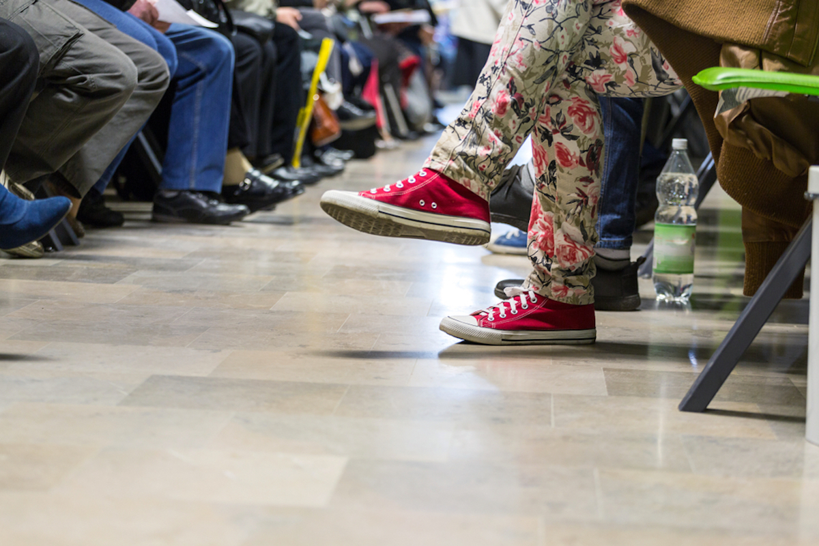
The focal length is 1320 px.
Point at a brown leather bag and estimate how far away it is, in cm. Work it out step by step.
Pixel: (323, 123)
Edge pixels: (319, 93), (327, 144)
Span in pixels = sqrt((327 - 319)**2 + (144 - 93)**2) = 52 px
Actual span ~ 18.3 cm
Depth = focal length * actual span / span in pixels = 1320 * 18.3 / 52 = 464.5 cm
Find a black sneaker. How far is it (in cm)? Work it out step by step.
Pixel: (605, 287)
Edge pixels: (495, 289), (639, 287)
Span in pixels = sqrt((639 - 495)**2 + (289 - 287)**2) = 144 px
Actual span ~ 26.4 cm
Depth = focal length * actual span / span in pixels = 1320 * 26.4 / 144 = 242.0 cm
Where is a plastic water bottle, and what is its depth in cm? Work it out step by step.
Pixel: (676, 226)
Edge pixels: (671, 300), (679, 138)
Span in pixels = sqrt((679 - 671)**2 + (300 - 138)**2) = 162 px
Actual span ~ 31.6 cm
Depth = focal length * actual span / span in pixels = 1320 * 31.6 / 162 = 257.5 cm
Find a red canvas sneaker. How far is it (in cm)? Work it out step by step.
Pixel: (414, 209)
Edge pixels: (321, 203), (488, 214)
Span in pixels = sqrt((488 - 321)**2 + (214 - 203)**2) = 167 px
Actual span ~ 24.4 cm
Depth = focal length * actual span / span in pixels = 1320 * 24.4 / 167 = 192.9 cm
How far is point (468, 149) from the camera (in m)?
1.933
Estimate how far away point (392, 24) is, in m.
6.581
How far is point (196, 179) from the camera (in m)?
3.259
